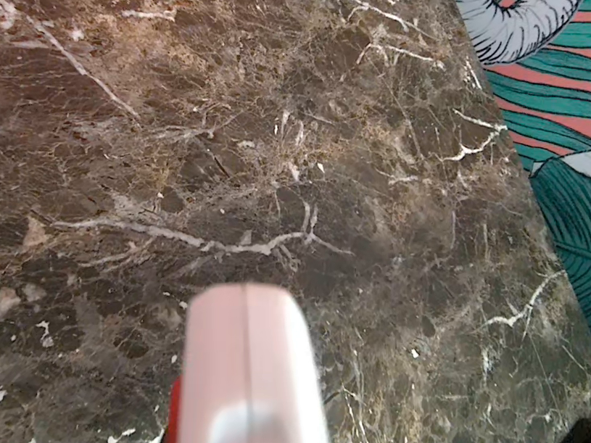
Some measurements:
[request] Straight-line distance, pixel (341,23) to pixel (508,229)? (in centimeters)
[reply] The distance is about 28.4 cm.
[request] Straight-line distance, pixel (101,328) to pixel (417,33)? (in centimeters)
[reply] The distance is about 48.1 cm.
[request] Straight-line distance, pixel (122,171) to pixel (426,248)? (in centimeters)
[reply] The distance is about 29.2 cm.
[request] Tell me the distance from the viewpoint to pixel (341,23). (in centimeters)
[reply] About 48.6 cm from the camera.
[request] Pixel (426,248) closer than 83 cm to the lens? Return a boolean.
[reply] True
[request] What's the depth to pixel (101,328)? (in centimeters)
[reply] Maybe 25.8 cm.
